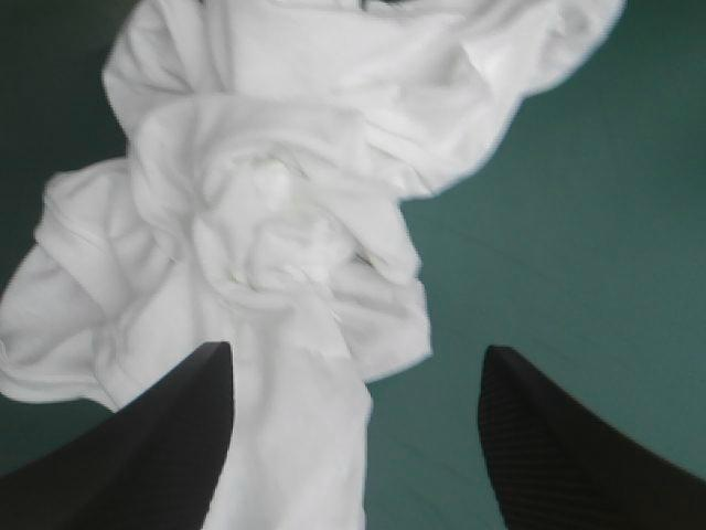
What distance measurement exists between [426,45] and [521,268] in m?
0.13

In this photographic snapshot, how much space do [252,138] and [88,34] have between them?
153 mm

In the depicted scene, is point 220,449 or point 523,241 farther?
point 523,241

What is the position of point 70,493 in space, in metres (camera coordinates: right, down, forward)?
(-0.034, 0.030, 0.065)

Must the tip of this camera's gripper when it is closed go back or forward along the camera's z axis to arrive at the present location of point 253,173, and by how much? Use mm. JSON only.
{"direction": "forward", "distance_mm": 121}

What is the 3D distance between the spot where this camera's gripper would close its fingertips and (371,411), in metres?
0.17

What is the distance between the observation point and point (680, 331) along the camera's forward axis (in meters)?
0.29

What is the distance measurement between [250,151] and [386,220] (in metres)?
0.07

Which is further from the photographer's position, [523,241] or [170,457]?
[523,241]

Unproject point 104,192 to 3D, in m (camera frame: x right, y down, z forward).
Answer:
(-0.126, -0.024, 0.279)

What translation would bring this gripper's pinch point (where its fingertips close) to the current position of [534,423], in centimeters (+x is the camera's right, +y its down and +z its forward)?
(2.9, -0.1, -3.0)

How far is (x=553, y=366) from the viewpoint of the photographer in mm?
289

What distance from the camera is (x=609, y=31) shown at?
0.30m

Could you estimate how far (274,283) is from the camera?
24.9 centimetres

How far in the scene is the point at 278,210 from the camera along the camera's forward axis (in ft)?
0.81

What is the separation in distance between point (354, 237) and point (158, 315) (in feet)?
0.32

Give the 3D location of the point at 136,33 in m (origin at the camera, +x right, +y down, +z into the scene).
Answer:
(-0.112, -0.107, 0.285)

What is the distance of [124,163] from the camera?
28.4 centimetres

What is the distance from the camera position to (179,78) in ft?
0.95

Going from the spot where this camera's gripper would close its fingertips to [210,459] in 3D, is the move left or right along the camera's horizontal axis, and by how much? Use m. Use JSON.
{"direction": "left", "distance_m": 0.028}

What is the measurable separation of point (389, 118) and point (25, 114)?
0.696ft

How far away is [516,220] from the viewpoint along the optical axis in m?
0.29

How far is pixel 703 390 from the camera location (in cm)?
29.3

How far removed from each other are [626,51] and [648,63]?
0.045 feet

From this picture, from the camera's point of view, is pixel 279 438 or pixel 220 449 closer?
pixel 220 449
